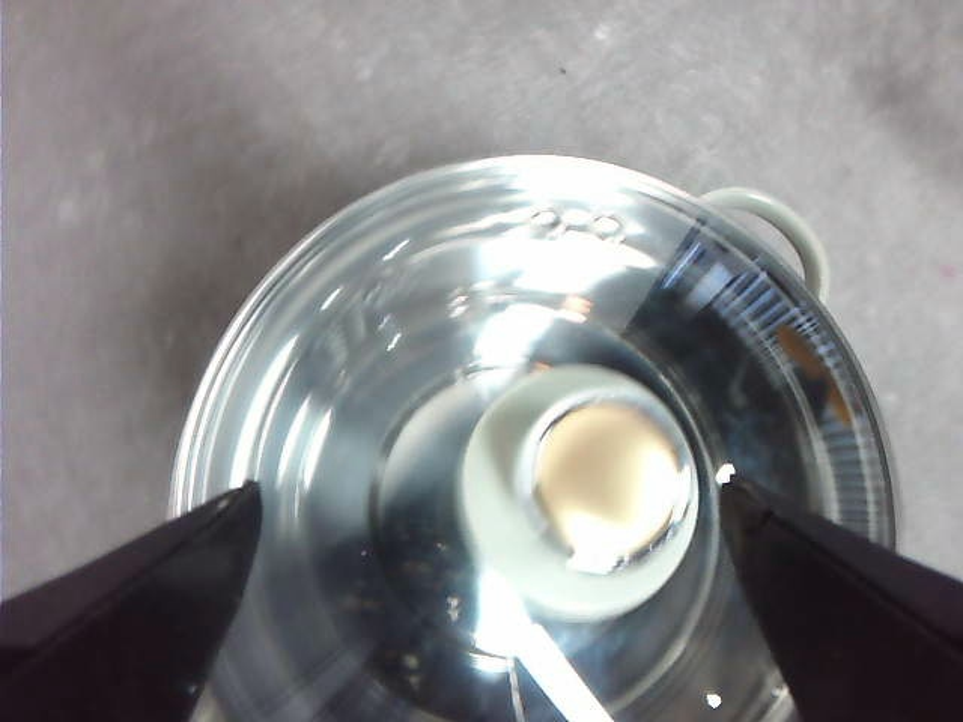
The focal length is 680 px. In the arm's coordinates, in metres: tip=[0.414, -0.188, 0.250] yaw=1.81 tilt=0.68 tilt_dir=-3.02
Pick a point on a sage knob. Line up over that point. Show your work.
Sage knob: pixel (584, 483)
Where the gripper would land: (471, 529)
Offset right in the image ≈ 0.028 m
Offset up in the image ≈ 0.010 m
Image right, in the arm's axes = (cos(yaw), sin(yaw)) = (cos(1.81), sin(1.81)) = (-0.237, 0.972)
Image up, in the arm's axes = (-sin(yaw), cos(yaw)) = (-0.972, -0.237)
Move = offset right * image right + offset up * image up = 0.028 * (-0.237, 0.972) + 0.010 * (-0.972, -0.237) = (-0.016, 0.025) m
Goal = tip + move = (0.414, -0.188) + (-0.016, 0.025) = (0.398, -0.163) m
Length of the move = sqrt((-0.016)^2 + 0.025^2) = 0.030 m
Lined up before the move (within 0.02 m)? 0.030 >= 0.02, so no
